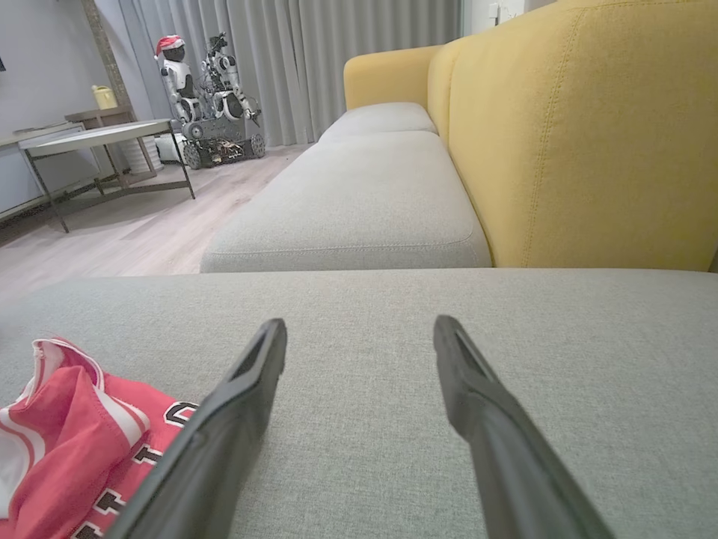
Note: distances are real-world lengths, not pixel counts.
Please estimate how far point (145, 71) lies from point (277, 337). Reply in plain English.
A straight line from point (145, 71) to point (277, 337) would be 4484 millimetres long.
Depth of point (92, 221) from the viewer? Reply in plain English.
Point (92, 221) has a depth from the camera of 2186 millimetres.
Distance of point (556, 318) from the lens? Reply in plain English.
From where the picture was taken, point (556, 318) is about 354 millimetres away.
which of point (706, 498) and point (277, 337) does the camera see from farther away
Reply in plain English.
Of point (706, 498) and point (277, 337), the camera is farther from point (706, 498).
Guess how far point (545, 367) is from the lens. Reply in plain English.
By my estimate, point (545, 367) is 296 millimetres from the camera.
